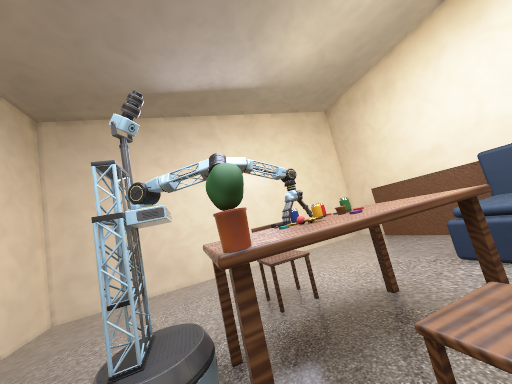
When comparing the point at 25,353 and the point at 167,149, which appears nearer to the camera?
the point at 25,353

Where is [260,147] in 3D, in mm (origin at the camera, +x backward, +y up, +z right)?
(-4694, 1016, 103)

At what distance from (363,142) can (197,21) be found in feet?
12.509

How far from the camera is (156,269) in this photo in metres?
3.596

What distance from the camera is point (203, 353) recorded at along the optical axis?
1.070 metres

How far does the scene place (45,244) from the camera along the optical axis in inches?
126.53

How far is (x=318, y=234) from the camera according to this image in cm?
78.9

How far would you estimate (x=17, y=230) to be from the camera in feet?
8.996

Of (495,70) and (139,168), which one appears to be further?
(139,168)

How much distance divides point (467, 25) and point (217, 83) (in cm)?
358.1

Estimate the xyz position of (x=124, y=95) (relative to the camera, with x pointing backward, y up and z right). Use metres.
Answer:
(-3.341, 1.569, -2.138)

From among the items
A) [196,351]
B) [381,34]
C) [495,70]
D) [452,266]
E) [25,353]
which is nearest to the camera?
[196,351]

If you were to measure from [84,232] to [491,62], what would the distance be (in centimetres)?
628.3

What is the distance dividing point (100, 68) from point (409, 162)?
5062 millimetres

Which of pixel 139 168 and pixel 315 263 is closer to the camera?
pixel 315 263

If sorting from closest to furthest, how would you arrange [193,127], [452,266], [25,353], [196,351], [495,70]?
[196,351] < [452,266] < [25,353] < [495,70] < [193,127]

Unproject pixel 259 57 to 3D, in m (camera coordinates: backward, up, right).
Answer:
(-3.181, 2.082, 0.054)

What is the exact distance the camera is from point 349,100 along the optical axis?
468.3 centimetres

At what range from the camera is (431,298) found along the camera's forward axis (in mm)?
1574

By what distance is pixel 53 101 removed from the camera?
3.141m

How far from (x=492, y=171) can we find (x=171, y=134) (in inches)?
197.13

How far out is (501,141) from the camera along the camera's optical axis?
261.2 centimetres

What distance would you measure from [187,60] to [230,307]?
3191 millimetres
